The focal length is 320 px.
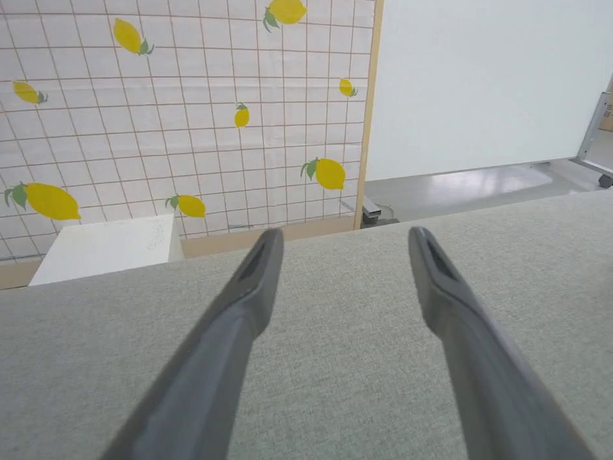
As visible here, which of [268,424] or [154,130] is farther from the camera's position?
[154,130]

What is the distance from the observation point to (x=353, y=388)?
0.570 ft

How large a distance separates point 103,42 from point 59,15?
2.69 inches

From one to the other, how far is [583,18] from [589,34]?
0.077m

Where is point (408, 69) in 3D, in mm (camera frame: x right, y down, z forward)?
(292, -461, 874)

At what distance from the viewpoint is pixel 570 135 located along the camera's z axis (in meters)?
1.202

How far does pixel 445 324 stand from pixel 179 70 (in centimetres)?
67.3

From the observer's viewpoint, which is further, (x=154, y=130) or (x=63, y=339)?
(x=154, y=130)

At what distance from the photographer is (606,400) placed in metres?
0.160

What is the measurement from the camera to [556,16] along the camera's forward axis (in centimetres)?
90.4

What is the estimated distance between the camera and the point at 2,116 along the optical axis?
567 mm

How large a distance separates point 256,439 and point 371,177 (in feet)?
3.141

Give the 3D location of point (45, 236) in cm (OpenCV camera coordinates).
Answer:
(-54.8, 1.3, 70.3)

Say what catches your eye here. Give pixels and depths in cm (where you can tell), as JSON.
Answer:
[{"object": "caster", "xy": [604, 182]}, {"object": "big white board", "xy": [484, 78], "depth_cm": 95.5}, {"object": "wall panel", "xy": [111, 122], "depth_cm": 61.9}]

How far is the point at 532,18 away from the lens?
34.90 inches

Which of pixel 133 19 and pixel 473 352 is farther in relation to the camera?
pixel 133 19

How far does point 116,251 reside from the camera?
2.101 feet

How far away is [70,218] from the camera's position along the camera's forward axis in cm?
69.7
